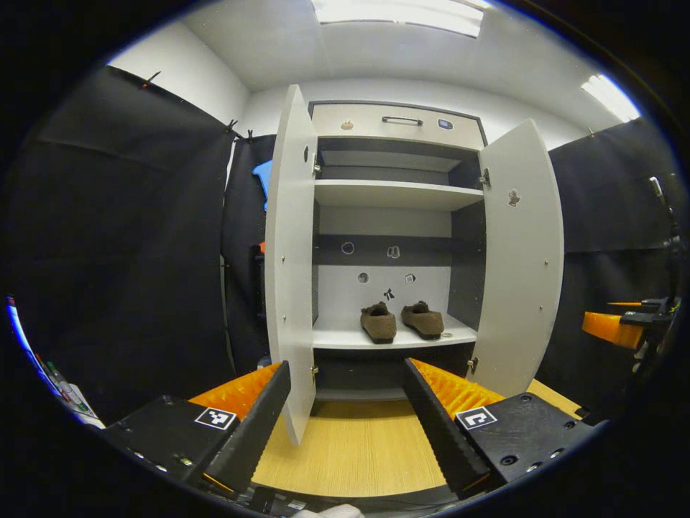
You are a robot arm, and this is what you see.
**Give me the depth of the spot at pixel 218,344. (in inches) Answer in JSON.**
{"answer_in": 31.9}

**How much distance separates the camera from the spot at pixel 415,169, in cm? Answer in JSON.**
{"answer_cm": 65.9}

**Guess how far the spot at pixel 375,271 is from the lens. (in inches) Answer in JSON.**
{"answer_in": 28.6}

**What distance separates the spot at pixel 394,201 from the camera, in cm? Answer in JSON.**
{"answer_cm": 61.2}

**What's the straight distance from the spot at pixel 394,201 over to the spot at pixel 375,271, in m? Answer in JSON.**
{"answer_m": 0.257}

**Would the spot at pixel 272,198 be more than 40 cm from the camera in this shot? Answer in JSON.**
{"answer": false}

